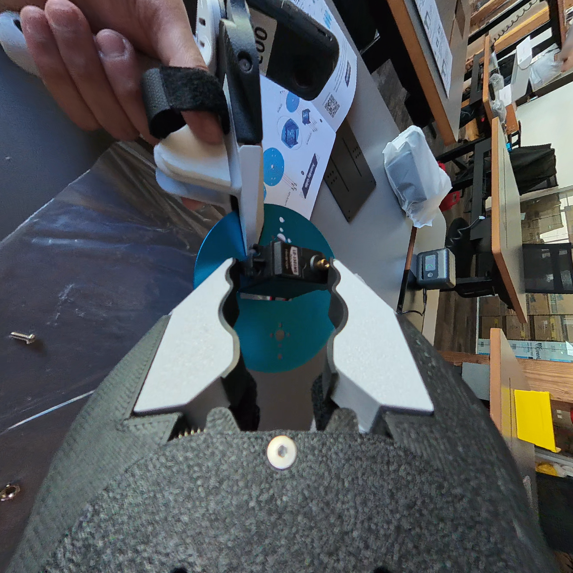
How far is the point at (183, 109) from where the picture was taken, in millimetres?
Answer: 118
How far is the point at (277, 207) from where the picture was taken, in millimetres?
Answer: 176
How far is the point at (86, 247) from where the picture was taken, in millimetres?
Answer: 163
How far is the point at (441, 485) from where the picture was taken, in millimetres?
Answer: 45
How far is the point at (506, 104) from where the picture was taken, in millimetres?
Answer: 2148
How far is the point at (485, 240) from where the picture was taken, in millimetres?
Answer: 1309
